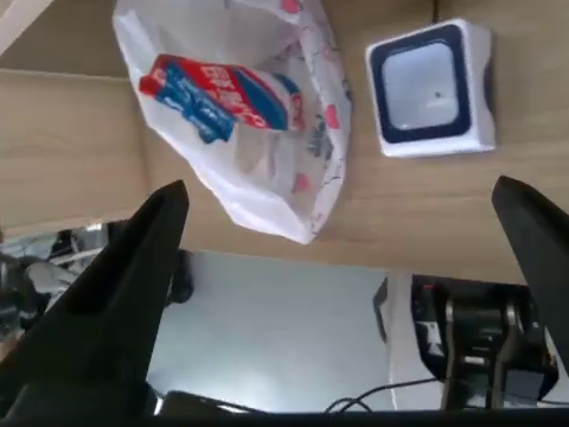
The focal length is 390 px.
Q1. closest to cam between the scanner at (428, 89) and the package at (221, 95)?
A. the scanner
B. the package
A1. A

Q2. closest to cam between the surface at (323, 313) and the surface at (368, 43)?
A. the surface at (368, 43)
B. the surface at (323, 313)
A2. A

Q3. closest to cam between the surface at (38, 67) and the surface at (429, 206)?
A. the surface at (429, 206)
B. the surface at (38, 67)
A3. A

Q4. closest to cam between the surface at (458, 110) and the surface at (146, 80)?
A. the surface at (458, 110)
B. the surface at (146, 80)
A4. A

